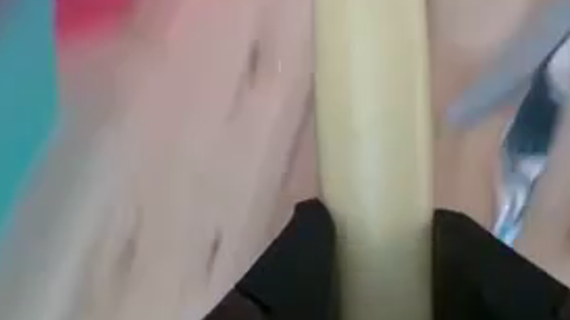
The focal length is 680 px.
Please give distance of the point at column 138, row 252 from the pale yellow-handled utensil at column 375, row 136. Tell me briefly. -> My estimate is 136 mm.
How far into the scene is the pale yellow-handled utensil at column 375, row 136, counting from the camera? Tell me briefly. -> Looks like 98 mm.
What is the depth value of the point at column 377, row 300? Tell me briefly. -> It's roughly 94 mm from the lens.
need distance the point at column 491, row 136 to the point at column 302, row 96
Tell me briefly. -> It's about 71 mm.
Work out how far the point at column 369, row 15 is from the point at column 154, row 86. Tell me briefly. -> About 158 mm.
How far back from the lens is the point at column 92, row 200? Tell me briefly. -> Looks like 224 mm.
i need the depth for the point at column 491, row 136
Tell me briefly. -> Somewhere near 243 mm.
